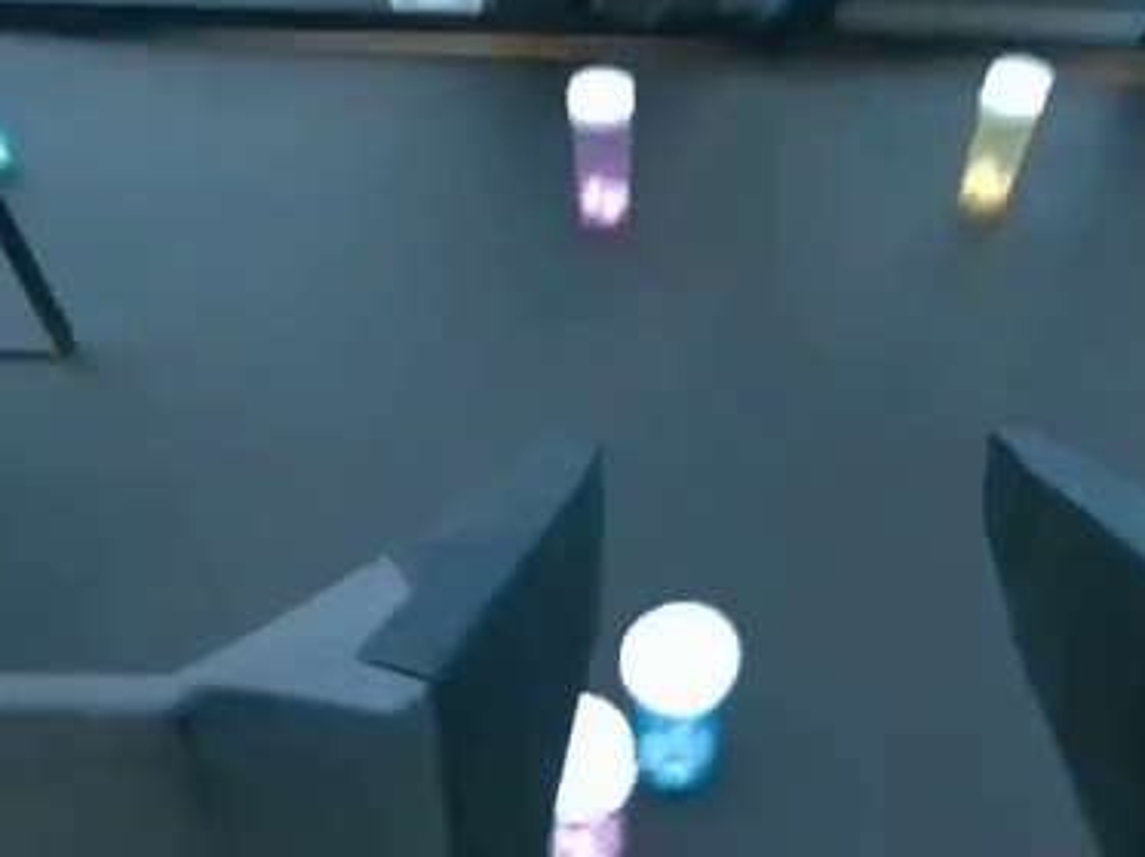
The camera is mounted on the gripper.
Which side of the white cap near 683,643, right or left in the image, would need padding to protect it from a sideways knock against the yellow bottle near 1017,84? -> right
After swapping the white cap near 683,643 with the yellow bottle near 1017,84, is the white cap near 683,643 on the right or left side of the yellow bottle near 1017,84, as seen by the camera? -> right
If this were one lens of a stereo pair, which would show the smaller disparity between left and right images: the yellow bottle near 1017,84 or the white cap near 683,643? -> the yellow bottle
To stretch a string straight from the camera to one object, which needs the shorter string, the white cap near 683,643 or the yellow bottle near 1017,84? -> the white cap
